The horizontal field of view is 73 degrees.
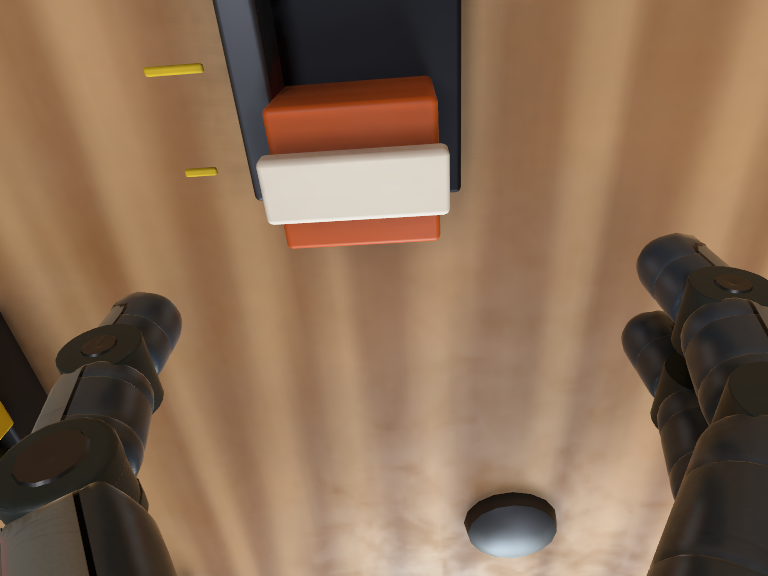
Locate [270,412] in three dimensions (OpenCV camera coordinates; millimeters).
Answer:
(-64, 70, 292)

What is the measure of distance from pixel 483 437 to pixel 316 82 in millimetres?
214

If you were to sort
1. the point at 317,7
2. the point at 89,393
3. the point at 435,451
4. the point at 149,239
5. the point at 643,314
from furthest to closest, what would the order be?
1. the point at 435,451
2. the point at 149,239
3. the point at 317,7
4. the point at 643,314
5. the point at 89,393

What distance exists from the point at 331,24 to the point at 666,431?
14.7 centimetres

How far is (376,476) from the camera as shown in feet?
1.047

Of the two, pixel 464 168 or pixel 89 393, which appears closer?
pixel 89 393

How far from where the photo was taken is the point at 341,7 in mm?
162

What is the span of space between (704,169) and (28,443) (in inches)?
9.44

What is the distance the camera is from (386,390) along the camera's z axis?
11.08 inches

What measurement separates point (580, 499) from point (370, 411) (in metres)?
0.150

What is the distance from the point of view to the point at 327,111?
14.6 centimetres

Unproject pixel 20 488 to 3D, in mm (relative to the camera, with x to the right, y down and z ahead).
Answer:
(-50, 27, 71)

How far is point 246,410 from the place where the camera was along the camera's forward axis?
292 millimetres

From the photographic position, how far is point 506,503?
1.050 ft

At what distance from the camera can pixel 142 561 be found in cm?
6.3

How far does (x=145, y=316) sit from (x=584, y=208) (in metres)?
0.182

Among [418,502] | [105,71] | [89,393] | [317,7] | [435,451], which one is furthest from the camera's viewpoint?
[418,502]

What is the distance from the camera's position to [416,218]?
16.2 centimetres

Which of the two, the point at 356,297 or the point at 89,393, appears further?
the point at 356,297

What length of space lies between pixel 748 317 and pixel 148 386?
4.06 inches

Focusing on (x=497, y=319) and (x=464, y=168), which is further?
(x=497, y=319)

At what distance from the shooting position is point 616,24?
186 mm

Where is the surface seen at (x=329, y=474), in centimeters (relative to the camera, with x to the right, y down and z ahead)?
(-3.3, 11.5, 31.9)
